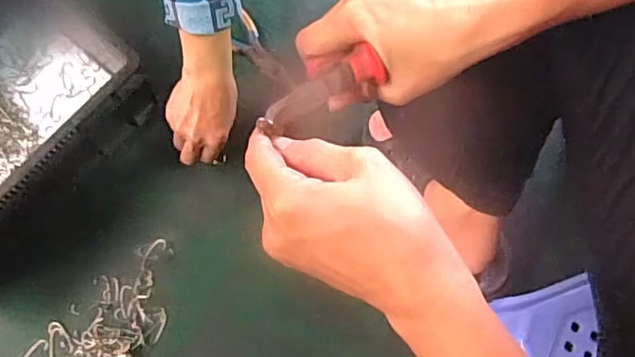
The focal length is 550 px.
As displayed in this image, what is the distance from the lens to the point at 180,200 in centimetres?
64.0

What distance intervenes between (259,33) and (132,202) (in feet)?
0.882

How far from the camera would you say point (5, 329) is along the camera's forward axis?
60.2 cm

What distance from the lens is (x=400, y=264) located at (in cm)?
23.4

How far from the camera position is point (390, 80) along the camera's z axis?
32.1 centimetres

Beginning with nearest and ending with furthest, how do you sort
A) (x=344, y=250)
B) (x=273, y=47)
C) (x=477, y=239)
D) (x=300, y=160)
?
(x=344, y=250)
(x=300, y=160)
(x=477, y=239)
(x=273, y=47)

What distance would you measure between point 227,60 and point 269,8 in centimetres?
17.6

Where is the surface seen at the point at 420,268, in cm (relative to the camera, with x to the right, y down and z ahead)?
(4.4, 3.9, 23.4)

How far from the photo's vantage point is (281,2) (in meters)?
0.728

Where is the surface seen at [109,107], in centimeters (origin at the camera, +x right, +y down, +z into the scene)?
(-22.2, -7.5, 57.5)

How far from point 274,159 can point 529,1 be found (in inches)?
6.20

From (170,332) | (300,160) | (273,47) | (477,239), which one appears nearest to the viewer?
(300,160)

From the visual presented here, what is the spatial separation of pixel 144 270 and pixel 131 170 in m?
0.120

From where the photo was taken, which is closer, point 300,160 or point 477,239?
point 300,160

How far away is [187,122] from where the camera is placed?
583mm

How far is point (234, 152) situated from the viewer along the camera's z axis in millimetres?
687

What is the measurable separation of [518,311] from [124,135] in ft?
1.536

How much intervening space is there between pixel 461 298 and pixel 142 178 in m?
0.490

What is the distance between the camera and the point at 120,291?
61.0 cm

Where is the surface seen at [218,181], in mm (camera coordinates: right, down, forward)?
(-123, 4, 668)

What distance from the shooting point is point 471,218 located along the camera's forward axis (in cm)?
52.4

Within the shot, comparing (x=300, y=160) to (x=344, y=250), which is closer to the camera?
(x=344, y=250)
